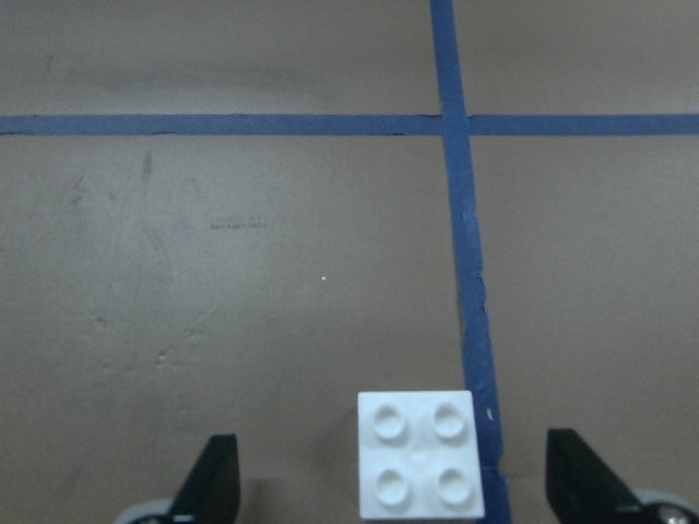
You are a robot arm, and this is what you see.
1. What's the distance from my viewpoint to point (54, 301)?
Close to 6.9 inches.
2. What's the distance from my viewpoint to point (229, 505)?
Close to 5.4 inches.
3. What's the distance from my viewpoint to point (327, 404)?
Close to 6.4 inches.
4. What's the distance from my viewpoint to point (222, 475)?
Close to 5.1 inches.
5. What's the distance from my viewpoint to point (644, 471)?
Close to 6.0 inches.
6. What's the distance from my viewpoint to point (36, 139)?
Close to 8.0 inches.
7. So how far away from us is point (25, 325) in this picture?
The depth is 6.8 inches.
